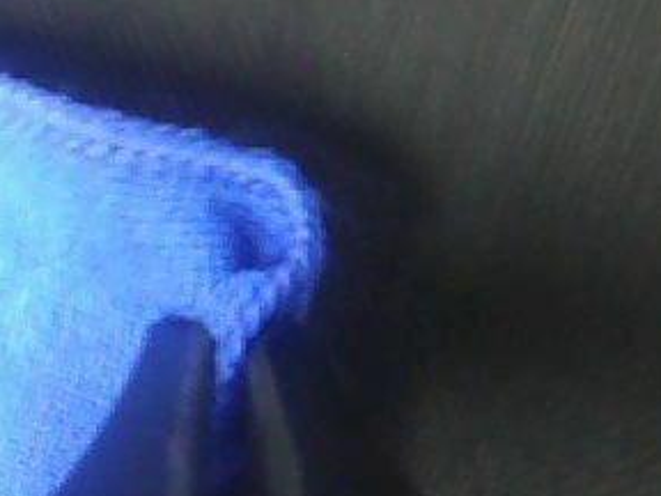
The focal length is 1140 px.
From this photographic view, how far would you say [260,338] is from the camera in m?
0.111

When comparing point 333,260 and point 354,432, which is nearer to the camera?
point 354,432

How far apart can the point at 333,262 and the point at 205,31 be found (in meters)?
0.029

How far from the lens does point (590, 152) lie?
0.117 metres

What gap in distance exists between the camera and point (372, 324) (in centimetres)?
12.7

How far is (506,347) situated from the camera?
0.124 m

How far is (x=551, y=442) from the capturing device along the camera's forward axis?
126mm

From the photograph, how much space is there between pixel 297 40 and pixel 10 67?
0.111 feet

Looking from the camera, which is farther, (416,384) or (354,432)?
(416,384)

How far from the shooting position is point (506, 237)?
0.397ft

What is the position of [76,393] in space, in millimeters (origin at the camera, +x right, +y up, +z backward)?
(-29, -17, -134)

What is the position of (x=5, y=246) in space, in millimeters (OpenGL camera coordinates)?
(-38, 0, -132)

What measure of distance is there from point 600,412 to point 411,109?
0.119 feet

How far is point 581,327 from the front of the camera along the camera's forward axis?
12.2 cm

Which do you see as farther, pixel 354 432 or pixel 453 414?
pixel 453 414

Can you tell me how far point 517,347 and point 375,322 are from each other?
1.5 cm

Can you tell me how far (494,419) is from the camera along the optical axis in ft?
0.414

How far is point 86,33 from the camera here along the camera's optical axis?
0.409 feet

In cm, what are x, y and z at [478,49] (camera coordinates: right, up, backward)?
(1.5, 2.0, -11.6)

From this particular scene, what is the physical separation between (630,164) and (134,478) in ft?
0.192
